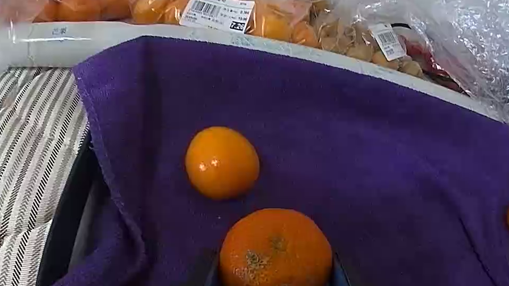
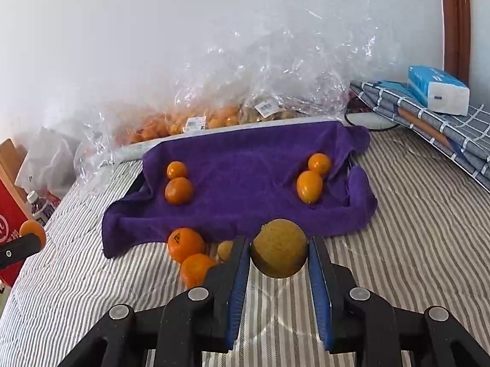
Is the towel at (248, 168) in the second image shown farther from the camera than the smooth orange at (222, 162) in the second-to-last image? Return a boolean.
True
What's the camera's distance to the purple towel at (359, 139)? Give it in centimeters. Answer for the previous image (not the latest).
21 cm
